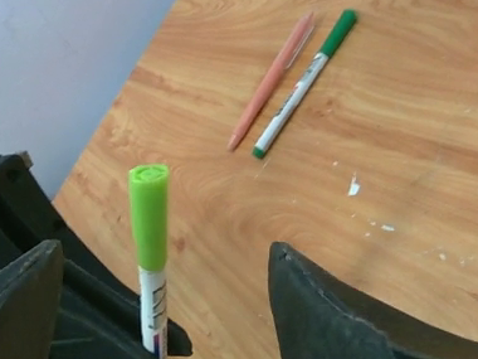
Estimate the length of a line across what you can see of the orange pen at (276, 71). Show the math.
True size ≈ 13.9 cm
Edges: (229, 148), (312, 15)
Size in the image = √((312 - 229)² + (148 - 15)²) = 157 px
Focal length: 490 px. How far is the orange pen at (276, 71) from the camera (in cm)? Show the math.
Depth = focal length · true size / size in the image = 490 · 13.9 / 157 = 43.4 cm
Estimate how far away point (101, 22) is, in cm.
74.9
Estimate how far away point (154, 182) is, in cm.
15.0
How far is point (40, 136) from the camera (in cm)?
76.9
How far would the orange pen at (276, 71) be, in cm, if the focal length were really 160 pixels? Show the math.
Depth = focal length · true size / size in the image = 160 · 13.9 / 157 = 14.2 cm
